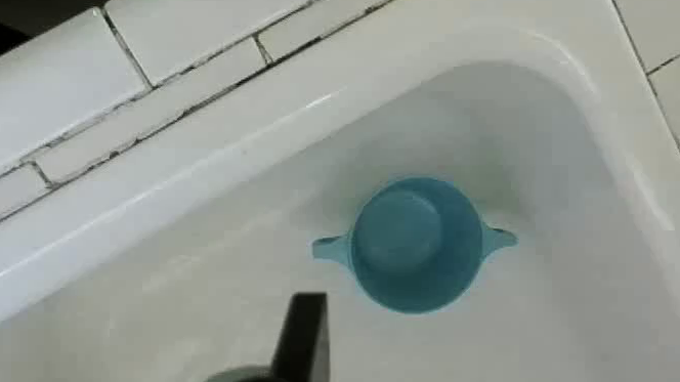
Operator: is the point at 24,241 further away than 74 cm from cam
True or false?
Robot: False.
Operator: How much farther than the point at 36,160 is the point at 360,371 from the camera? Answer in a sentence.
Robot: The point at 360,371 sits deeper in the scene than the point at 36,160, by 23.7 cm.
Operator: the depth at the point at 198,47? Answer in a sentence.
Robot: By my estimate, the point at 198,47 is 35.1 cm from the camera.
